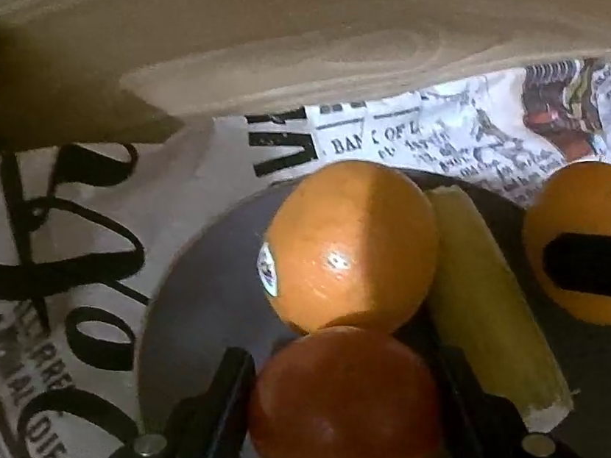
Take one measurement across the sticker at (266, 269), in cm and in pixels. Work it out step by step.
True size ≈ 1.8 cm
Opposite edges: (260, 245), (273, 296)
Size in the image = sqrt((273 - 260)^2 + (296 - 245)^2) = 53 px
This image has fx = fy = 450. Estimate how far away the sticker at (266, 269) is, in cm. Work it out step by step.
Distance from the camera = focal length * true size / size in the image = 450 * 1.8 / 53 = 15.3 cm
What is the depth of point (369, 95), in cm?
27.6
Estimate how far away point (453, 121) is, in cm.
29.8
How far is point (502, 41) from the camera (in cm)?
28.4
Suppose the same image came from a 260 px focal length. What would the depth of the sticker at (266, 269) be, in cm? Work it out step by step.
Distance from the camera = focal length * true size / size in the image = 260 * 1.8 / 53 = 8.8 cm
